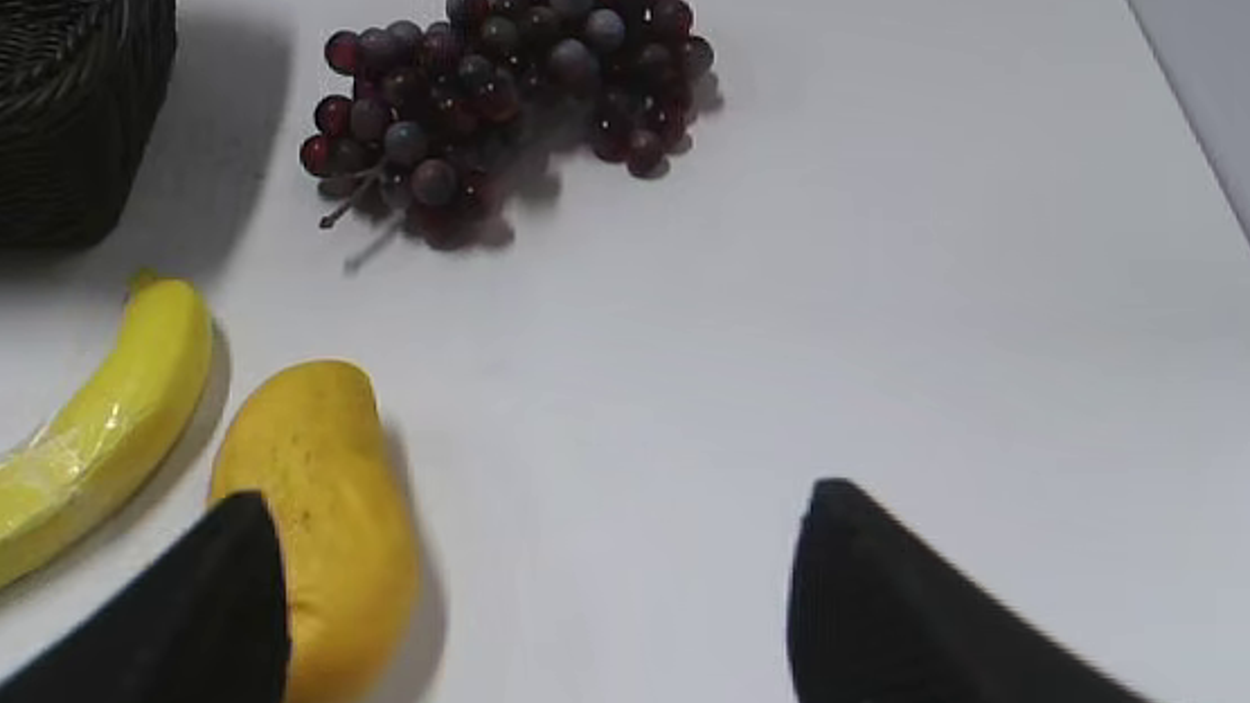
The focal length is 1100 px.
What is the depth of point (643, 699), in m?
0.318
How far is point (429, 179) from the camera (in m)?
0.399
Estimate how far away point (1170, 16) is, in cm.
50.6
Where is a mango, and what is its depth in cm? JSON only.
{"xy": [327, 512], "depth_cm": 30.4}
